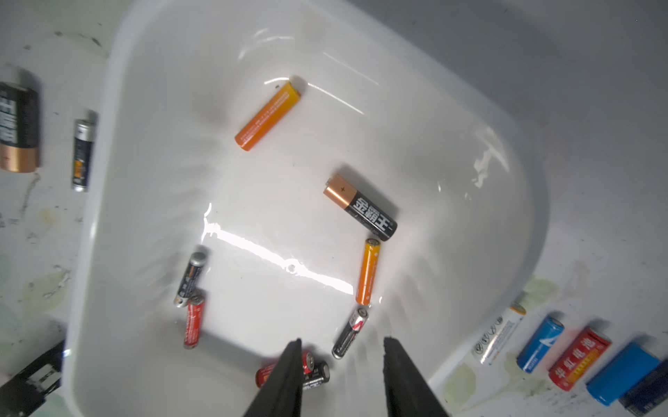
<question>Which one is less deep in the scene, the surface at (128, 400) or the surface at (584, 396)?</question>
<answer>The surface at (128, 400) is closest.</answer>
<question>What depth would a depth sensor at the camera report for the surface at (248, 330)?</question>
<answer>18.8 centimetres.</answer>
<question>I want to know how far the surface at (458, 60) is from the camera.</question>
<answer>That's 12.9 centimetres.</answer>
